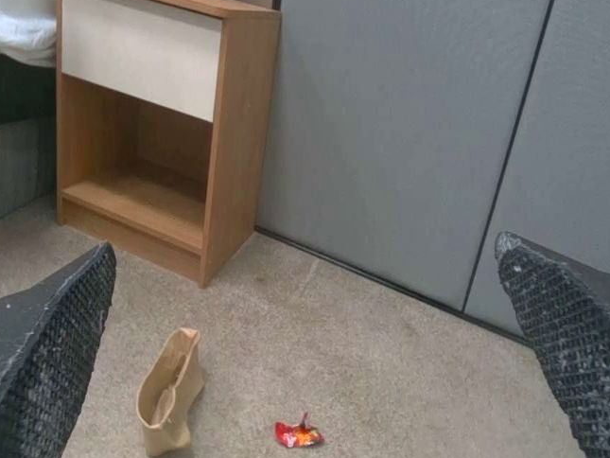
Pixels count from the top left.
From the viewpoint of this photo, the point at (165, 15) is 77.1 centimeters away.
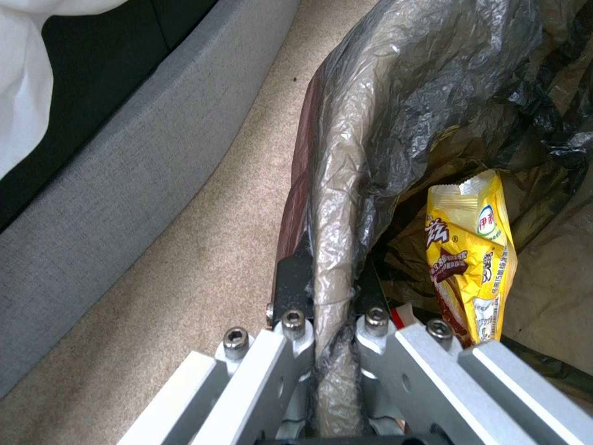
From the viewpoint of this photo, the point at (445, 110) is 13.9 centimeters away.
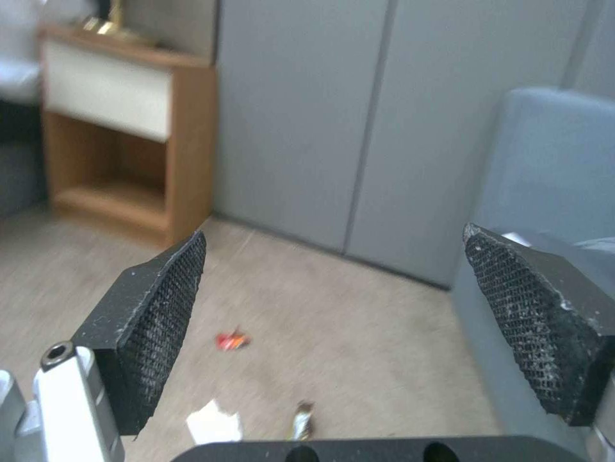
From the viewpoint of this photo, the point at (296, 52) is 89.5 centimeters away.
